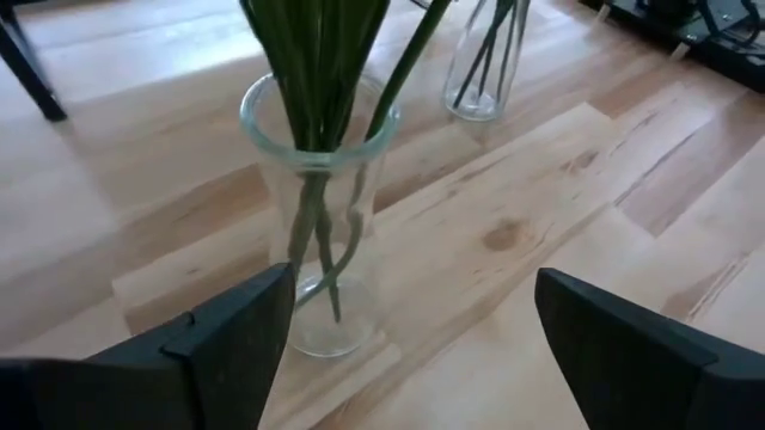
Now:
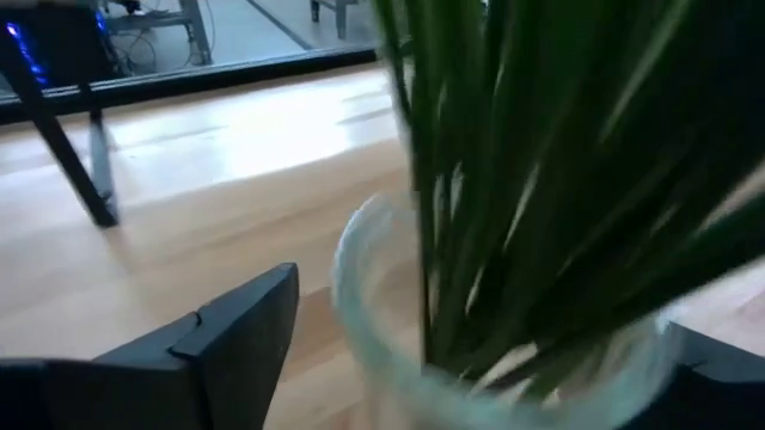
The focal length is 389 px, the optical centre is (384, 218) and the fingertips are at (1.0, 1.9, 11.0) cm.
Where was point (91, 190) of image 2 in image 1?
[38, 85]
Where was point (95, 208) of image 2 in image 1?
[43, 104]
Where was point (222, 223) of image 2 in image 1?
[167, 115]
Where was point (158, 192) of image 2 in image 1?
[100, 89]
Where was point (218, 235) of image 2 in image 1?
[164, 125]
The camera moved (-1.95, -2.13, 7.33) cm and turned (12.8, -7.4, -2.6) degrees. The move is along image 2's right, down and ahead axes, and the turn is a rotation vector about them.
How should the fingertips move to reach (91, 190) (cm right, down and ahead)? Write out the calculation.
Match in image 1: (38, 85)
Lens distortion: small
Without the rotation = (38, 85) rotated by (-12.8, 7.4, 2.6) degrees = (136, 172)
Shift in x = 136 - 91 = 45 px
Pixels from centre = 136 - 384 = -248 px
Depth = (focal length × move right - pixels from centre × move ahead) / shift = (389 × (-1.95) - (-248) × 7.33) / 45 = (-758.55 - (-1817.84)) / 45 = 1059.29 / 45 = 23.5 cm
Right of the camera ≈ -18.0 cm
Down from the camera ≈ -1.7 cm
Offset = (right, down, depth) - fingertips = (-18.0, -1.7, 23.5) - (1.0, 1.9, 11.0) = (-19.0, -3.6, 12.5) cm
Would closing now pinch that exact spot? no
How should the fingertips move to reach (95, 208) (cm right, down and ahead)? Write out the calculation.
Match in image 1: (43, 104)
Lens distortion: small
Without the rotation = (43, 104) rotated by (-12.8, 7.4, 2.6) degrees = (137, 188)
Shift in x = 137 - 95 = 42 px
Pixels from centre = 137 - 384 = -247 px
Depth = (focal length × move right - pixels from centre × move ahead) / shift = (389 × (-1.95) - (-247) × 7.33) / 42 = (-758.55 - (-1810.51)) / 42 = 1051.96 / 42 = 25.0 cm
Right of the camera ≈ -18.9 cm
Down from the camera ≈ -0.6 cm
Offset = (right, down, depth) - fingertips = (-18.9, -0.6, 25.0) - (1.0, 1.9, 11.0) = (-19.9, -2.5, 14.0) cm
Would closing now pinch that exact spot? no
